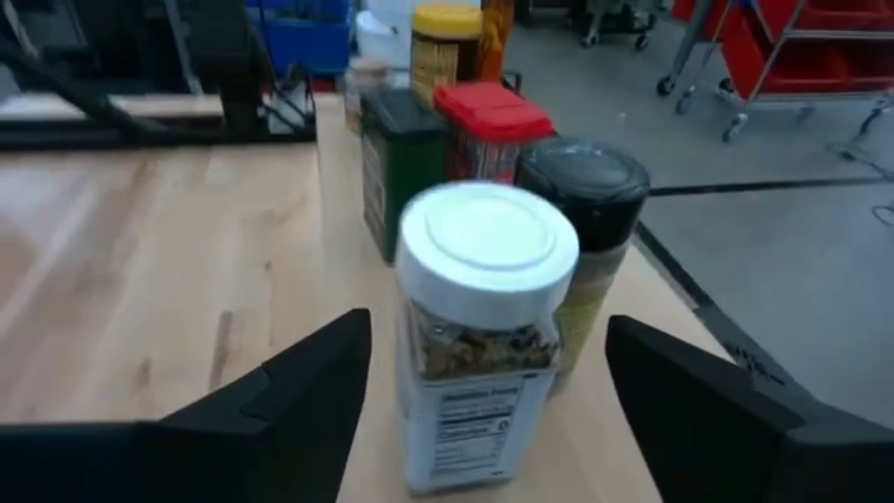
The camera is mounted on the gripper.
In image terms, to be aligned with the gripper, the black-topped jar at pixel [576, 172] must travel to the left.
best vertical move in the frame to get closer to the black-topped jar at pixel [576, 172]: up
